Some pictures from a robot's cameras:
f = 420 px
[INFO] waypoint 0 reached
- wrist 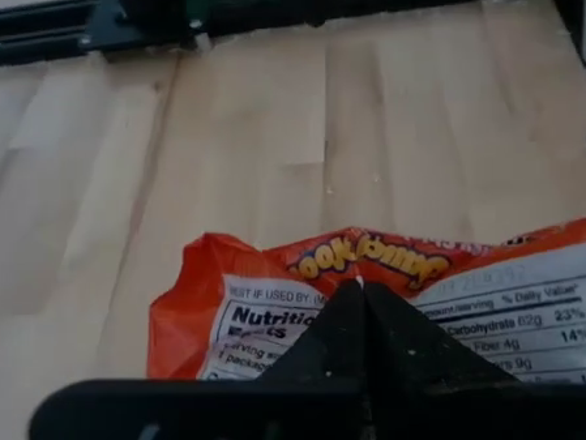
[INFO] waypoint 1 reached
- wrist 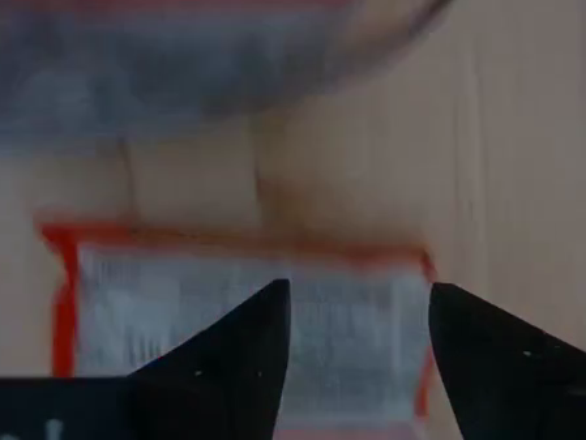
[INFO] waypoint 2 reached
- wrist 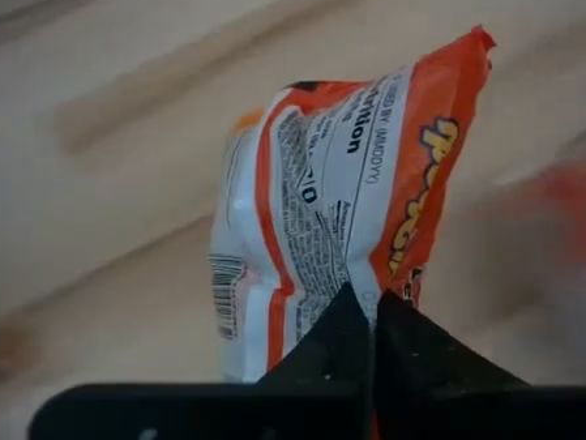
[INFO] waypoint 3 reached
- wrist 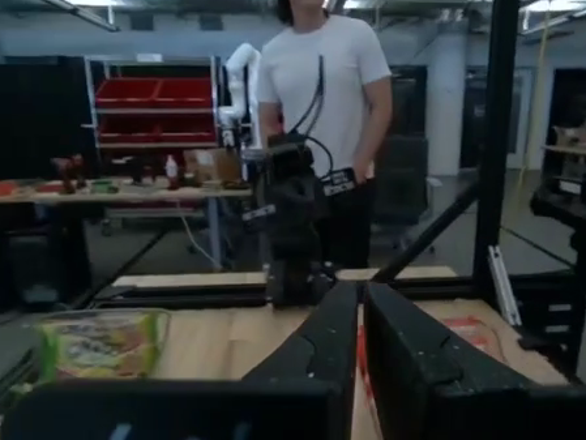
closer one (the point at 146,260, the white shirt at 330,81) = the white shirt at 330,81
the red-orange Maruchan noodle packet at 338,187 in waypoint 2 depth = 102 millimetres
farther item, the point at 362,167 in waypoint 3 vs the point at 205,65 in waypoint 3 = the point at 205,65 in waypoint 3
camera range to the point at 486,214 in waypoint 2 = 243 millimetres
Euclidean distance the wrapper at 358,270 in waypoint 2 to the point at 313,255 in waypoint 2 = 18 millimetres
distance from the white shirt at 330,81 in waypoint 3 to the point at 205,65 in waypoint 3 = 3533 millimetres
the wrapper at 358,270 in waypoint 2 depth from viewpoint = 96 millimetres
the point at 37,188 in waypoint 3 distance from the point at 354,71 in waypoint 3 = 2733 millimetres
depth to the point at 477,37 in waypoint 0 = 340 millimetres
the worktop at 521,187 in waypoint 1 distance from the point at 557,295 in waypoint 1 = 55 millimetres
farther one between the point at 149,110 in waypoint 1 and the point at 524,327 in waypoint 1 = the point at 149,110 in waypoint 1
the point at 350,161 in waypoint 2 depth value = 101 millimetres
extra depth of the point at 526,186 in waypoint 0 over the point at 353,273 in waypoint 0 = 143 millimetres
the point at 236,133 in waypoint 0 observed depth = 334 millimetres
